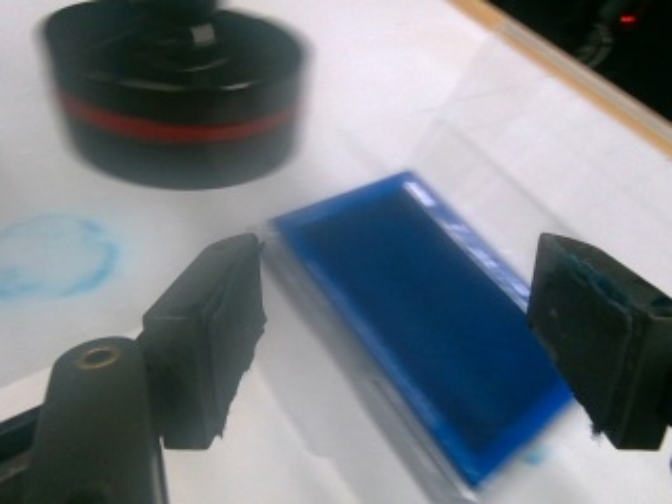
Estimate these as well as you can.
**Question:** Find the real distance, not the image one, between the spot at pixel (353, 103) and the spot at pixel (374, 47). Round it.
**Answer:** That's roughly 0.09 meters.

**Question:** Let me know the depth of the spot at pixel (538, 192). Round it.
**Answer:** I'd estimate 0.28 meters.

**Question:** Is the spot at pixel (607, 406) more remote from the camera than the spot at pixel (274, 318)?
**Answer:** no

**Question:** How far is the spot at pixel (55, 341) from where the picture was taken? Round it.
**Answer:** The spot at pixel (55, 341) sits about 0.17 meters away.

**Question:** how far away is the spot at pixel (374, 47) from the camera in this shot
Round it.
**Answer:** The camera is 0.36 meters from the spot at pixel (374, 47).

**Question:** Find out if the spot at pixel (353, 103) is farther than 0.16 meters from the camera
**Answer:** yes

**Question:** Distance of the spot at pixel (242, 206) relative to the spot at pixel (55, 341)? Round it.
**Answer:** Close to 0.10 meters.

